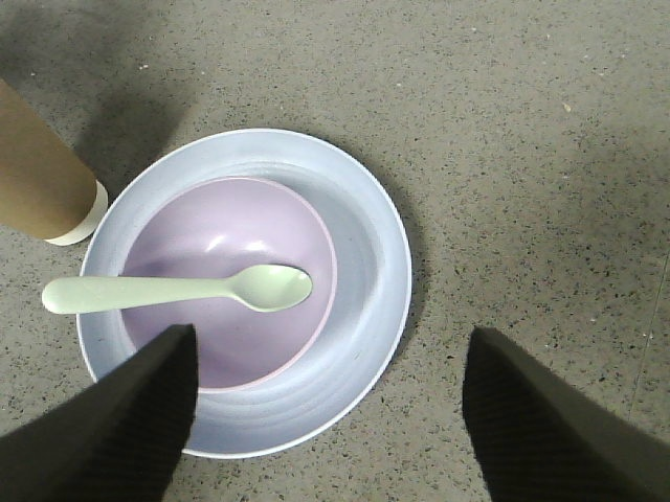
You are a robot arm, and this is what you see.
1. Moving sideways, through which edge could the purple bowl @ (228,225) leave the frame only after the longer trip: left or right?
Right
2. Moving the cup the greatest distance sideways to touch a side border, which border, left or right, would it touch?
Right
